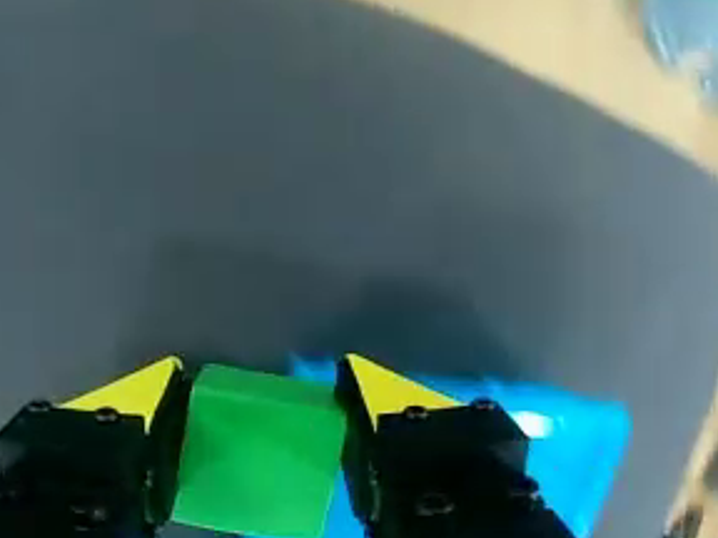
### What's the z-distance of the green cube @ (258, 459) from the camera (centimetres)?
~10.4 centimeters

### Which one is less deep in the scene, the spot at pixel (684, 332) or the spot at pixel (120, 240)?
The spot at pixel (120, 240)

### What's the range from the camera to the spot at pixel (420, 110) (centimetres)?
~26.4 centimeters

